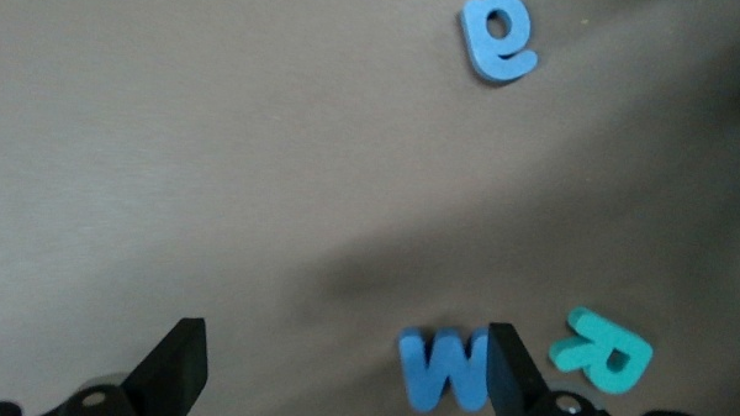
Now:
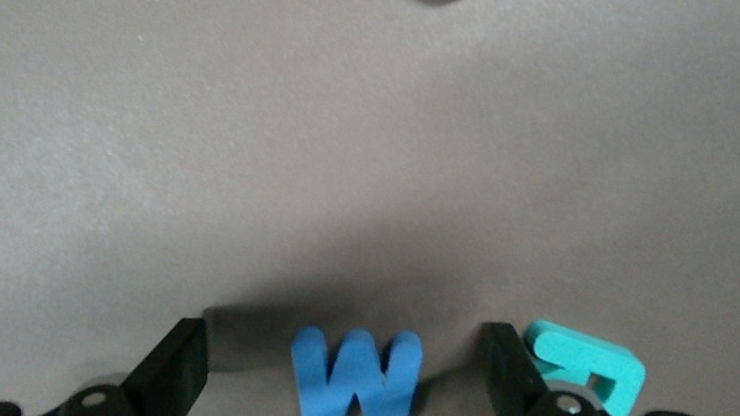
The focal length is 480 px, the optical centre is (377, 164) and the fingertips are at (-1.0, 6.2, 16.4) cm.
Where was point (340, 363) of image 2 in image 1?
[435, 354]
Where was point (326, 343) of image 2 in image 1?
[423, 339]
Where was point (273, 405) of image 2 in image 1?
[385, 388]
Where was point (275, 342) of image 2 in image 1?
[383, 339]
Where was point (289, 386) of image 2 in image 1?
[397, 373]
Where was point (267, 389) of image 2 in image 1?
[379, 375]
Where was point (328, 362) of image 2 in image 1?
[426, 353]
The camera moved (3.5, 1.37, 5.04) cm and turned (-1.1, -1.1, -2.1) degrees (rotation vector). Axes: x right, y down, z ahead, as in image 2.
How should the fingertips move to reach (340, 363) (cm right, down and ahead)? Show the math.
Match in image 1: (435, 354)
Lens distortion: small
Corrected for the turn = (435, 354) rotated by (1.1, 1.1, 2.1) degrees = (437, 346)
Shift in x = 437 − 340 = 97 px
Pixels from centre = 437 − 377 = 60 px
Depth = (focal length × move right − pixels from centre × move ahead) / shift = (480 × 3.5 − 60 × 5.04) / 97 = (1680 − 302.4) / 97 = 1377.6 / 97 = 14.2 cm
Right of the camera = (x − centre x) × depth / focal length = (340 − 377) × 14.2 / 480 = -1.1 cm
Down from the camera = (y − centre y) × depth / focal length = (363 − 164) × 14.2 / 480 = 5.9 cm
Offset = (right, down, depth) − fingertips = (-1.1, 5.9, 14.2) − (-1.0, 6.2, 16.4) = (-0.1, -0.3, -2.2) cm
Would closing now pinch that exact spot? yes
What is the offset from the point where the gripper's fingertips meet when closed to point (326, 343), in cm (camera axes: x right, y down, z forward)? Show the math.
Match in image 1: (423, 339)
Lens distortion: small
Corrected for the turn = (423, 339) rotated by (1.1, 1.1, 2.1) degrees = (426, 331)
Shift in x = 426 − 326 = 100 px
Pixels from centre = 426 − 377 = 49 px
Depth = (focal length × move right − pixels from centre × move ahead) / shift = (480 × 3.5 − 49 × 5.04) / 100 = (1680 − 246.96) / 100 = 1433.04 / 100 = 14.3 cm
Right of the camera = (x − centre x) × depth / focal length = (326 − 377) × 14.3 / 480 = -1.5 cm
Down from the camera = (y − centre y) × depth / focal length = (343 − 164) × 14.3 / 480 = 5.3 cm
Offset = (right, down, depth) − fingertips = (-1.5, 5.3, 14.3) − (-1.0, 6.2, 16.4) = (-0.5, -0.9, -2.1) cm
Would closing now pinch that exact spot? maybe
